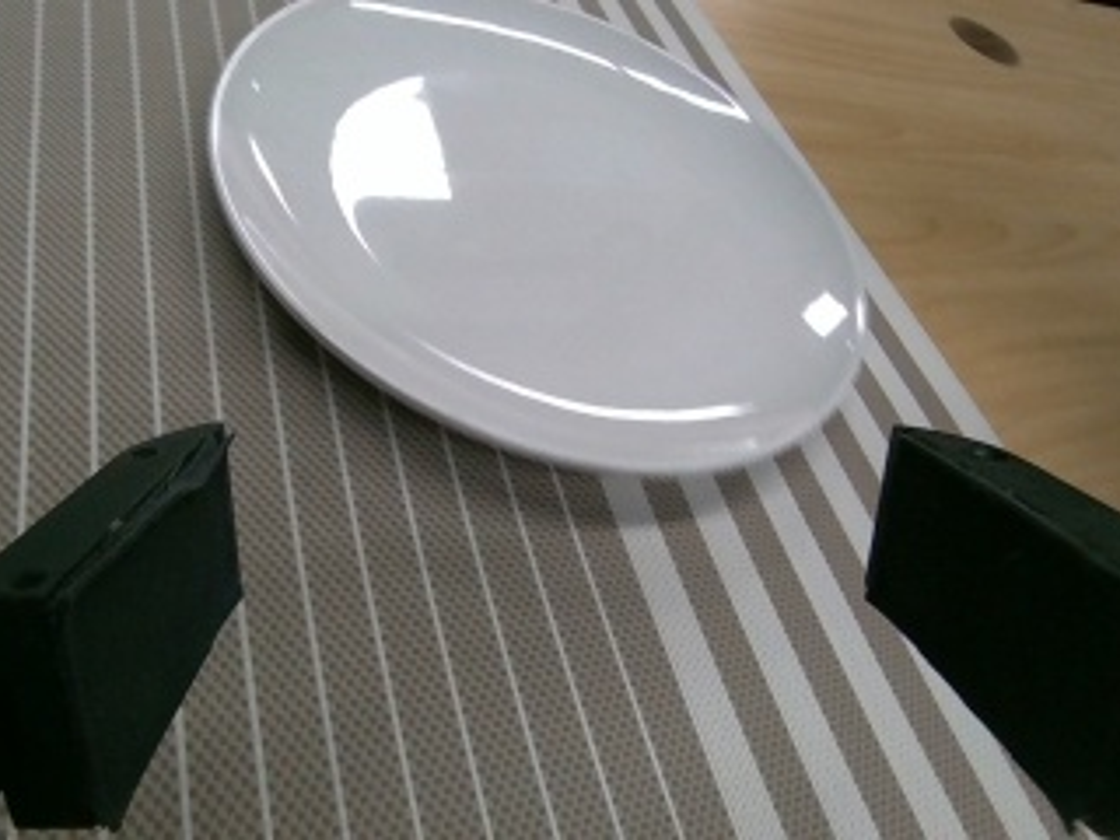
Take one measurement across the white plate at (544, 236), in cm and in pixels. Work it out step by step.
Real size ≈ 19.3 cm
Edge pixels: (225, 72), (848, 383)
Size in pixels = √((848 - 225)² + (383 - 72)²) = 696 px
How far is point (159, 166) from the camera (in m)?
0.21
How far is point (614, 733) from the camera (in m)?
0.16
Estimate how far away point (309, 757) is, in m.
0.14
